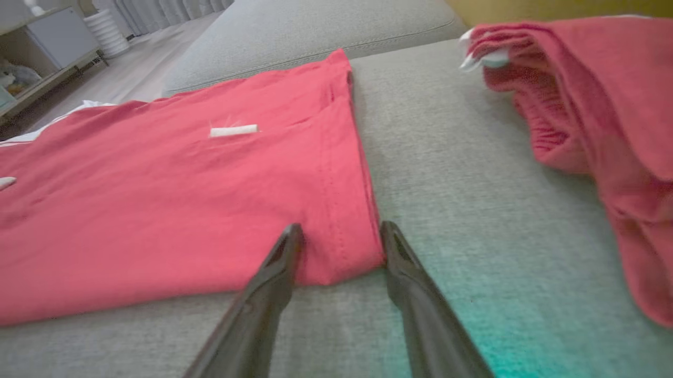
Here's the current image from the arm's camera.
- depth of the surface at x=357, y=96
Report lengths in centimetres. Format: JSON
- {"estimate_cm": 18.2}
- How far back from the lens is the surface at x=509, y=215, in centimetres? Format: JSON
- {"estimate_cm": 10.0}
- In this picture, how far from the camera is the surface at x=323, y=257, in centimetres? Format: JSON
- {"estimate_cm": 9.9}
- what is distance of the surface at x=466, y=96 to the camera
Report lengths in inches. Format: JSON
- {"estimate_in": 6.2}
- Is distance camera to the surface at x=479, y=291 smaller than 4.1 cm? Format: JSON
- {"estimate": false}
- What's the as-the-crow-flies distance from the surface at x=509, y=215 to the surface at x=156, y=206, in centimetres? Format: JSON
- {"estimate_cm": 17.0}
